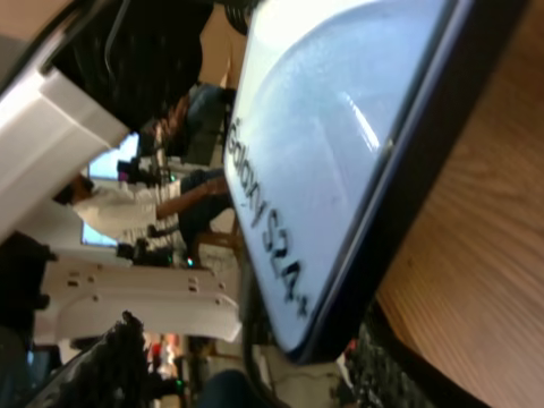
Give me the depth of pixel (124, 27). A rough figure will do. 19 cm
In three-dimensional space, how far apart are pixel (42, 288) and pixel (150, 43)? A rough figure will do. 24 cm
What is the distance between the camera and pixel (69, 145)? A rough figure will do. 23 cm
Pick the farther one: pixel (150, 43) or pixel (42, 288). Pixel (42, 288)
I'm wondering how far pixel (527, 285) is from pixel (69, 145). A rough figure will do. 35 cm
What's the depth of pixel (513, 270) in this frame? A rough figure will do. 31 cm
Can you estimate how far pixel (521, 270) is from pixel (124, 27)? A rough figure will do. 34 cm
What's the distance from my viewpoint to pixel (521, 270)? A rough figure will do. 30 cm
